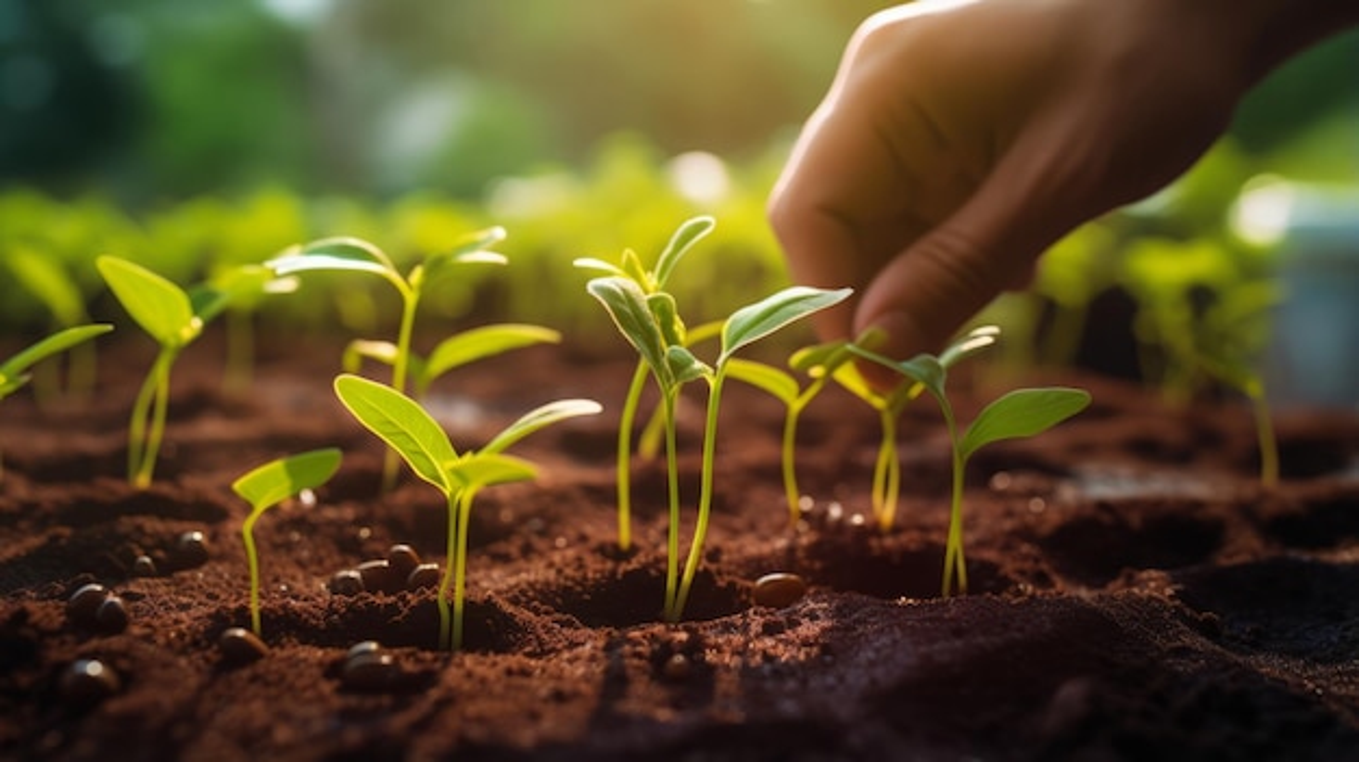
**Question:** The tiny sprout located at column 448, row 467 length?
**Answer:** 5.6 cm

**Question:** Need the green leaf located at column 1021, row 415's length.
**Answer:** 3.1 cm

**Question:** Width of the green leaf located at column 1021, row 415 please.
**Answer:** 1.1 cm

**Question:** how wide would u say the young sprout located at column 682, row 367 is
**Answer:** 5.1 cm

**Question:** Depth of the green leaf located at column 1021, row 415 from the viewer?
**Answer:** 40.1 cm

